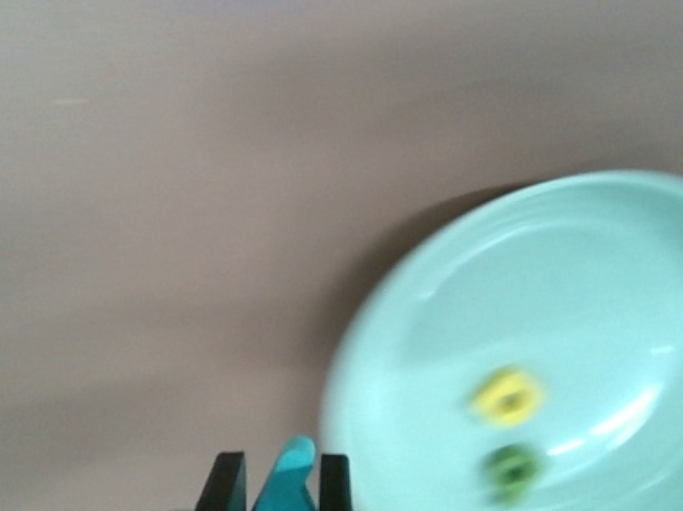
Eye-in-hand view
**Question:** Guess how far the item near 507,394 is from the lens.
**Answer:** 10.6 in

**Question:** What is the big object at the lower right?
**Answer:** a round plate

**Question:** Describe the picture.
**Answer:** A pale turquoise plate holding a small yellow piece and a small green piece sits on a greyish-brown surface, with dark gripper tips and a teal object at the bottom edge.

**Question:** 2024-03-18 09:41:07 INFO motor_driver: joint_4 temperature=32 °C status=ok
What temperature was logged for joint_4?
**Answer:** 32 °C

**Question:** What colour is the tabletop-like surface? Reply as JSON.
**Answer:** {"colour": "greyish brown"}

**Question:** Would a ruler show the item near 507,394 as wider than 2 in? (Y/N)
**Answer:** N

